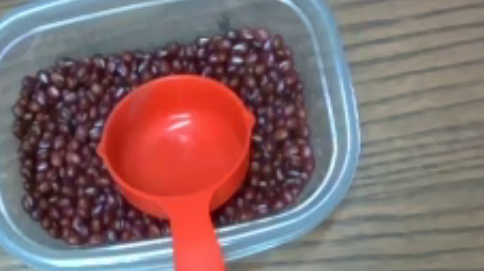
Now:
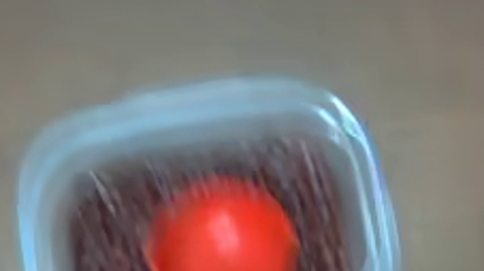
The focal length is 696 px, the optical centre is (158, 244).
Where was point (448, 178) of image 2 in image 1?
[413, 68]
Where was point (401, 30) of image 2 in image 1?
out of view
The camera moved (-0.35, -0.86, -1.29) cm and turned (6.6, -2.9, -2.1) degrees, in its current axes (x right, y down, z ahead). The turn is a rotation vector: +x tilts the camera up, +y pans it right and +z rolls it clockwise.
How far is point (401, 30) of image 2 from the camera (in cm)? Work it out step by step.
Match in image 1: out of view, so can't triangulate
Estimated depth ~ 37.4 cm
